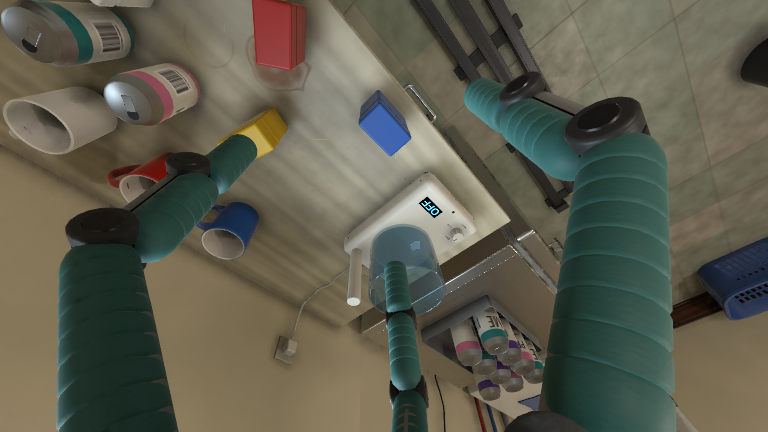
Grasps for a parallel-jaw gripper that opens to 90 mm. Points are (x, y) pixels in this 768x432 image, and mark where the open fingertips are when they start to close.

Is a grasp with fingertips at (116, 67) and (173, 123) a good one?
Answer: Yes

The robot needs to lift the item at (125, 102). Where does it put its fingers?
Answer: [[121, 62], [169, 127]]

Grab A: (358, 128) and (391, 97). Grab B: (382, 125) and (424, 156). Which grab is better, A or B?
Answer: A

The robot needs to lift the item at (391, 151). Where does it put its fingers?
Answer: [[364, 143], [404, 102]]

